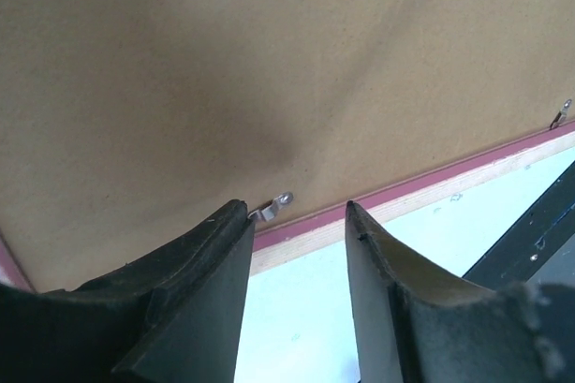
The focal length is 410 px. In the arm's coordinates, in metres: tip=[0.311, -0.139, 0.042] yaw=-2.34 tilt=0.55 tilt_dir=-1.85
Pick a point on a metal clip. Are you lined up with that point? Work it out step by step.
Metal clip: at (263, 214)
Where the gripper would land: (269, 173)
Offset right in the image ≈ -0.005 m
Offset up in the image ≈ -0.020 m
Image right, in the arm's axes = (cos(yaw), sin(yaw)) = (cos(-2.34), sin(-2.34)) = (-0.696, -0.718)
Image up, in the arm's axes = (-sin(yaw), cos(yaw)) = (0.718, -0.696)
Move = offset right · image right + offset up · image up = -0.005 · (-0.696, -0.718) + (-0.020) · (0.718, -0.696) = (-0.011, 0.018) m
Target = tip + move = (0.311, -0.139) + (-0.011, 0.018) = (0.300, -0.121) m
Length of the move = √((-0.011)² + 0.018²) = 0.021 m
Lined up (within 0.02 m)? 0.021 ≥ 0.02, so no
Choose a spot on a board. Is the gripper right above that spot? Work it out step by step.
Board: at (164, 74)
Where the gripper would land: (269, 173)
Offset right in the image ≈ -0.032 m
Offset up in the image ≈ 0.051 m
Image right, in the arm's axes = (cos(yaw), sin(yaw)) = (cos(-2.34), sin(-2.34)) = (-0.696, -0.718)
Image up, in the arm's axes = (-sin(yaw), cos(yaw)) = (0.718, -0.696)
Move = offset right · image right + offset up · image up = -0.032 · (-0.696, -0.718) + 0.051 · (0.718, -0.696) = (0.059, -0.013) m
Target = tip + move = (0.311, -0.139) + (0.059, -0.013) = (0.370, -0.152) m
Length of the move = √(0.059² + (-0.013)²) = 0.060 m
Lined up (within 0.02 m)? 0.060 ≥ 0.02, so no
